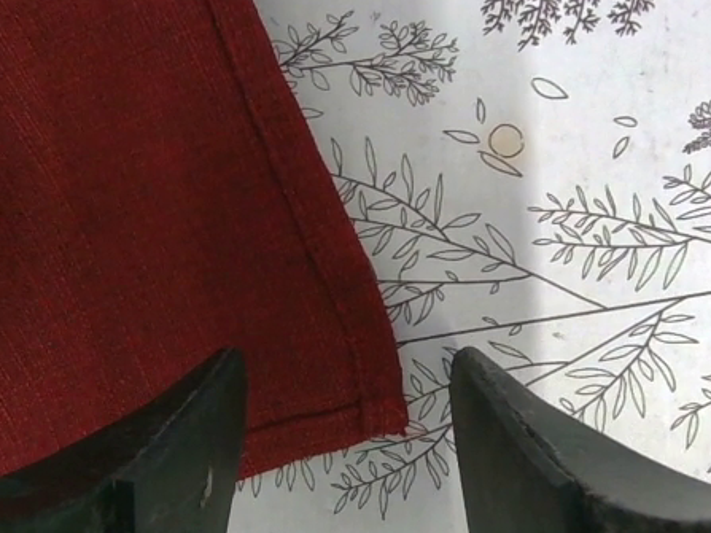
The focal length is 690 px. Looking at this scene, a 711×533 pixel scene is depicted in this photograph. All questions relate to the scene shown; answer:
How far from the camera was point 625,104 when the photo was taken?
0.15 meters

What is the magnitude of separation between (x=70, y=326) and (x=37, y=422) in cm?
2.3

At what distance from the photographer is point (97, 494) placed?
72mm

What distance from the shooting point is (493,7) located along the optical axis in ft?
0.48

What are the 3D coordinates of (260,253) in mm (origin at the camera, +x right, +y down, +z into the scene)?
(-20, -3, 146)

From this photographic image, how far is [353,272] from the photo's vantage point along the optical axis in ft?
0.48

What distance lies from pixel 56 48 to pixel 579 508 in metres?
0.13

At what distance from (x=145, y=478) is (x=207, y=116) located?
0.08 metres

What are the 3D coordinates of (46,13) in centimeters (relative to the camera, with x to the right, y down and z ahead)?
(-6.0, -4.9, 13.4)

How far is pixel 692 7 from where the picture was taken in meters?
0.15

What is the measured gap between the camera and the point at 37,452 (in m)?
0.15

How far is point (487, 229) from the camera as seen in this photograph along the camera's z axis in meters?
0.15

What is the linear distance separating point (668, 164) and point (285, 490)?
111 millimetres

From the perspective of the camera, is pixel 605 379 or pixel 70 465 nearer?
pixel 70 465

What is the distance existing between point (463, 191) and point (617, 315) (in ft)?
0.14

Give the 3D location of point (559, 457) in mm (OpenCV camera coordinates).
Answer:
(26, 24, 86)

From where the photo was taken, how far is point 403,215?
0.15m

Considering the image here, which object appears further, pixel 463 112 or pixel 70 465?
pixel 463 112

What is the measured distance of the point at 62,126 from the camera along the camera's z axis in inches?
5.48

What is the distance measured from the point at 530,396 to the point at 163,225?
0.268 feet
